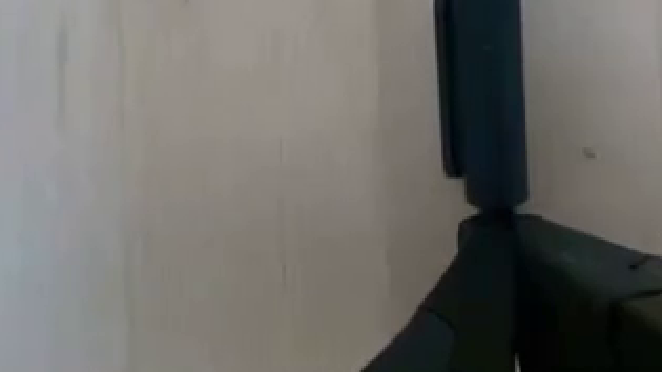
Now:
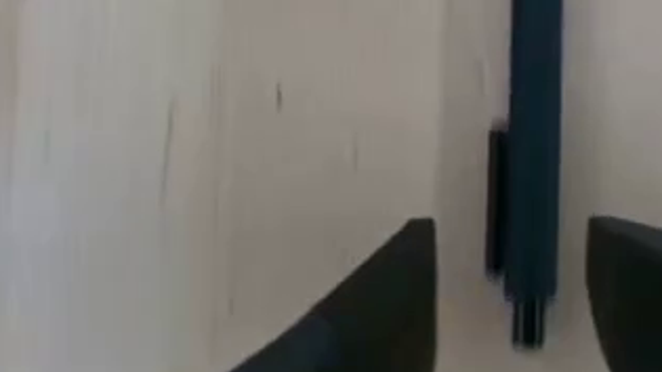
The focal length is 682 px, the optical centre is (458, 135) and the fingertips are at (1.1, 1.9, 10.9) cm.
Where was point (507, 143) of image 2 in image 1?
[454, 8]
